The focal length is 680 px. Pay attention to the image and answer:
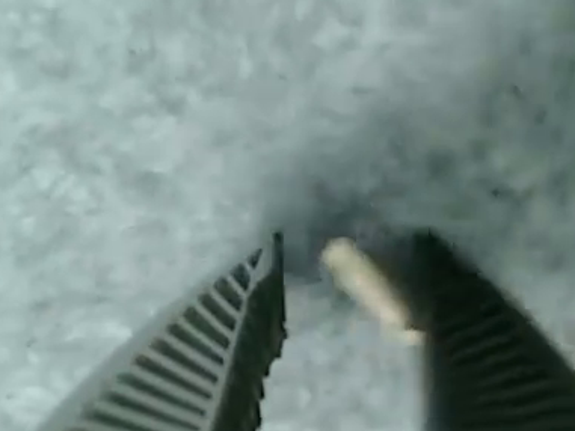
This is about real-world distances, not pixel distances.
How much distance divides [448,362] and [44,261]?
0.260 feet

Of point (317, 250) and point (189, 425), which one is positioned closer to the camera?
point (189, 425)

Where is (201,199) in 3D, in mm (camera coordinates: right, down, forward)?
(-16, -3, 127)

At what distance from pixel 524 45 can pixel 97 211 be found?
8.0cm

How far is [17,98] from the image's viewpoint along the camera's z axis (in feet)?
0.387

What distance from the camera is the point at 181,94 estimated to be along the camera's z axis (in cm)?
11.6

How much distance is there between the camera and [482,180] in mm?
121

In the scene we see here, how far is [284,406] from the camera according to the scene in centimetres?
15.0

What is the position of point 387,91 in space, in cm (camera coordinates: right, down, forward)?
(1.7, -2.1, 11.4)

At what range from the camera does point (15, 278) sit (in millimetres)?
137

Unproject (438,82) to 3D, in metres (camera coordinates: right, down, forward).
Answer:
(0.025, -0.022, 0.111)

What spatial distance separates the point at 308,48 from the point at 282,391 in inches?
2.93

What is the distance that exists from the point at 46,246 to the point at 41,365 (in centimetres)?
3.0

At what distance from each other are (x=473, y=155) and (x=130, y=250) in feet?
0.216

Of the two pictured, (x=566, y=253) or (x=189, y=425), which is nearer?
(x=189, y=425)

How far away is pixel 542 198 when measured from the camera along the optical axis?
0.122 m

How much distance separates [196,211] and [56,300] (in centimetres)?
3.5

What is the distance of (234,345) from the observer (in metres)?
0.102

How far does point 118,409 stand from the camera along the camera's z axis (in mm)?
93

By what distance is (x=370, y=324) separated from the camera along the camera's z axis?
0.137 m
